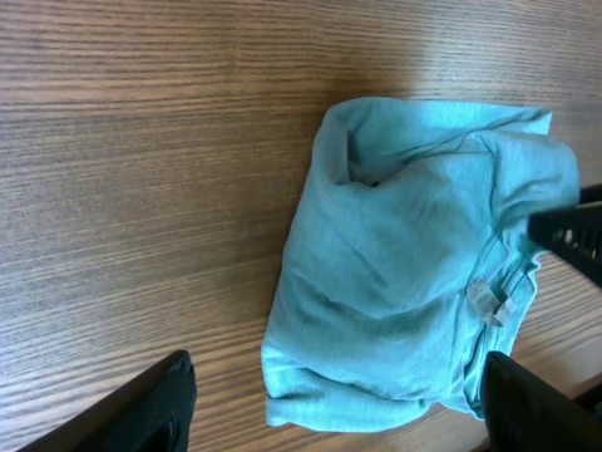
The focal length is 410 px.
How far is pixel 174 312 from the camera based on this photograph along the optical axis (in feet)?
0.741

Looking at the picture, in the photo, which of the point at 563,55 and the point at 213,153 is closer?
the point at 213,153

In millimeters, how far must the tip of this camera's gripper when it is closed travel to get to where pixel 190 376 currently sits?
34

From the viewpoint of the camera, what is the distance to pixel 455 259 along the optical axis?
23.7cm

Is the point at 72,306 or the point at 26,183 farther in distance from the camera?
the point at 72,306

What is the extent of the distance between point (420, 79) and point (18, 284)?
23.3 cm

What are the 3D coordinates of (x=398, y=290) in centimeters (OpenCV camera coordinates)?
(5.5, 3.6, 22.4)

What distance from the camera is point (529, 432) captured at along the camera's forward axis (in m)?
0.069

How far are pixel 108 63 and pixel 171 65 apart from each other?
2.5cm

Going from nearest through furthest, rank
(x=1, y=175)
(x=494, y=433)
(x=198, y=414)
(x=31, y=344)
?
(x=494, y=433)
(x=1, y=175)
(x=31, y=344)
(x=198, y=414)

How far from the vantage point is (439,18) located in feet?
0.760

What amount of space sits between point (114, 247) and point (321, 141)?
11.4cm

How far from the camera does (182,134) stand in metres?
0.200

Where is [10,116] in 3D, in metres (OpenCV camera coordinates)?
(-0.115, -0.044, 0.174)

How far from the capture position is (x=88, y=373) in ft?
0.716

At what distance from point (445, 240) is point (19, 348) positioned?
223 mm

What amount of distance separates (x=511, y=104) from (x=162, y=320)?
0.264m

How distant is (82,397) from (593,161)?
0.410m

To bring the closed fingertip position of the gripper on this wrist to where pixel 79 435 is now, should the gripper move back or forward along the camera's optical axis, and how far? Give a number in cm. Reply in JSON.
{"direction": "back", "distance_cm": 3.3}

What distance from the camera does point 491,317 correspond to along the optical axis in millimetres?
260

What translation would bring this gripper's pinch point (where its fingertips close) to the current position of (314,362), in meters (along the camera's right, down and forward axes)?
(-0.001, 0.043, 0.137)

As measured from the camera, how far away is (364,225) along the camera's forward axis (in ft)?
0.696

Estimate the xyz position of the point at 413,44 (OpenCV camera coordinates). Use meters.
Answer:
(0.065, -0.105, 0.230)

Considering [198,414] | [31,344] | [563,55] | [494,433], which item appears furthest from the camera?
[563,55]

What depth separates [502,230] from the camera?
0.246 meters

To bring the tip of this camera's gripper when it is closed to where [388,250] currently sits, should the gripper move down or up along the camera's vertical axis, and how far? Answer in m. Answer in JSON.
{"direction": "up", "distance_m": 0.021}

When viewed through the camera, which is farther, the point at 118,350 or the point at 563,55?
the point at 563,55
